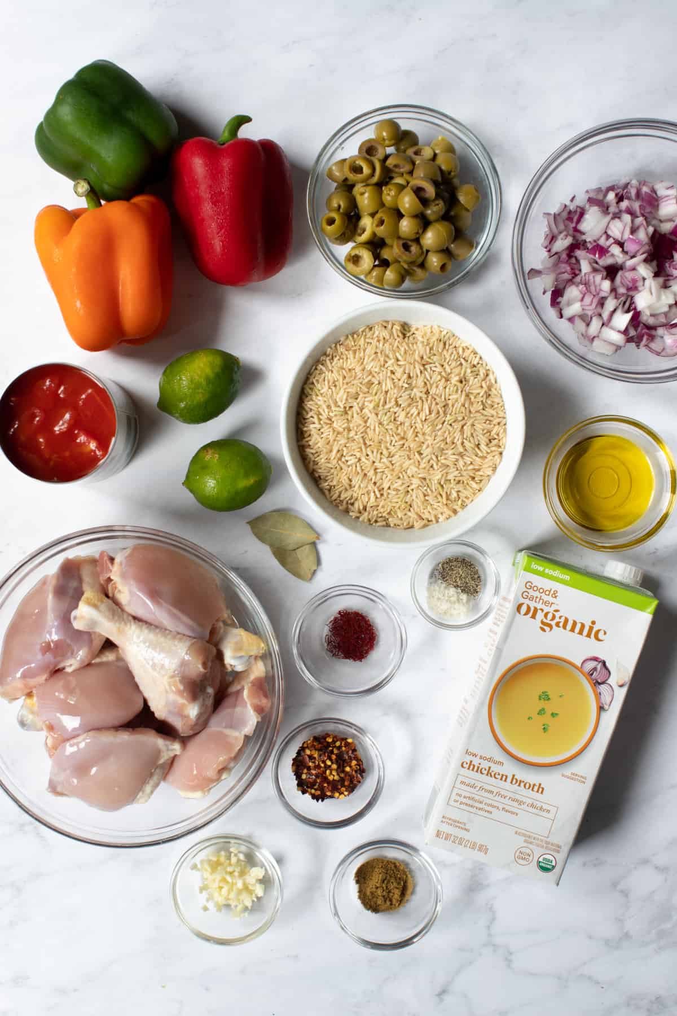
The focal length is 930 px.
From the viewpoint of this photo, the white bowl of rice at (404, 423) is 589 mm away.
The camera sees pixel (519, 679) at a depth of 568 mm.
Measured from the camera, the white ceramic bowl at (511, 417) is 578 mm away.
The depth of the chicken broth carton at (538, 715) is 567 mm.
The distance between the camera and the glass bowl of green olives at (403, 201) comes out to 540 mm.
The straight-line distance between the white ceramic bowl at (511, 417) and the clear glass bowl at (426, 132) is 196 mm.
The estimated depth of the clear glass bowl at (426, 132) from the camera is 601 mm.
